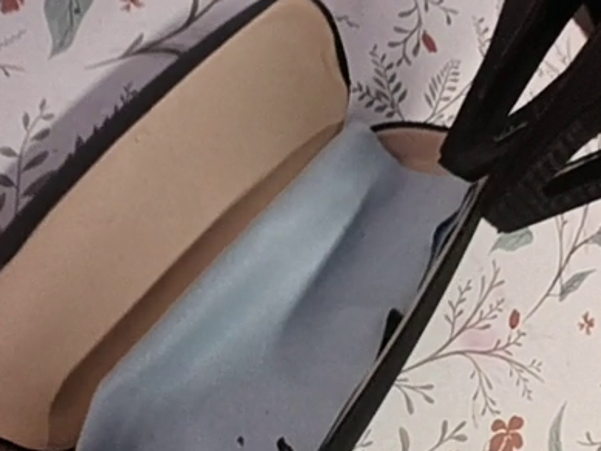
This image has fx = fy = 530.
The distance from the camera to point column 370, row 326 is 14.2 centimetres.
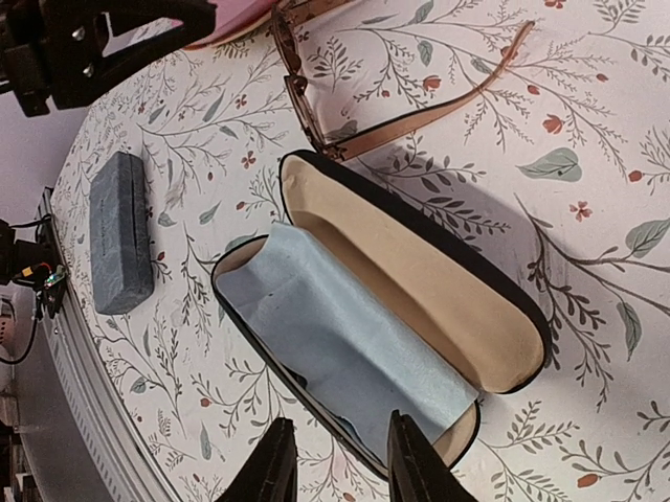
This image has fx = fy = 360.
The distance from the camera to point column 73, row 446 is 33.9 centimetres.
